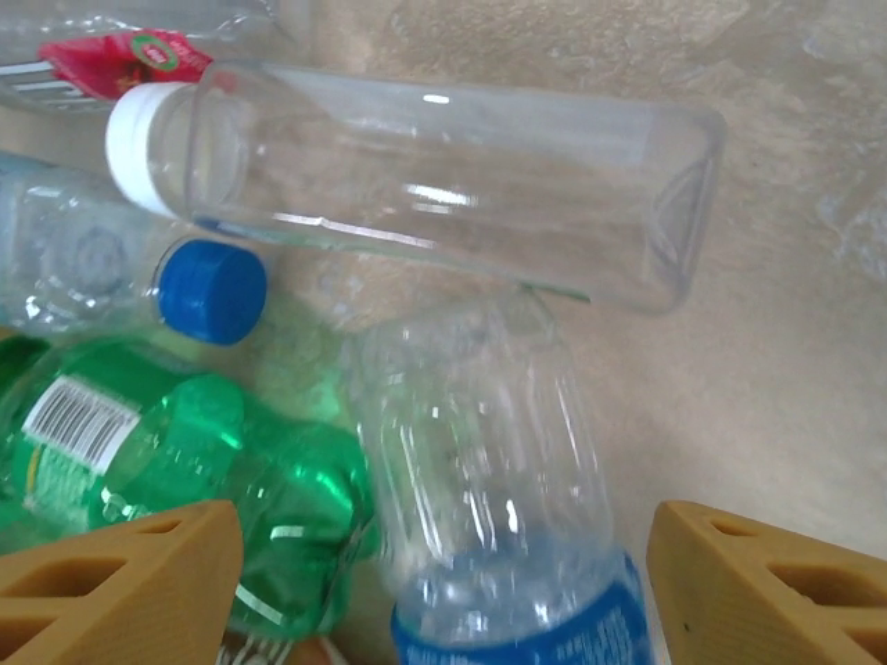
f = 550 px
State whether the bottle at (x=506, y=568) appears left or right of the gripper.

Right.

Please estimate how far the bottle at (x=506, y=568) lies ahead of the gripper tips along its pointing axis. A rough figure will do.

Roughly 0.02 meters.

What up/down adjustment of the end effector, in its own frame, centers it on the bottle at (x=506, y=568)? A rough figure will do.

0.04 meters down.

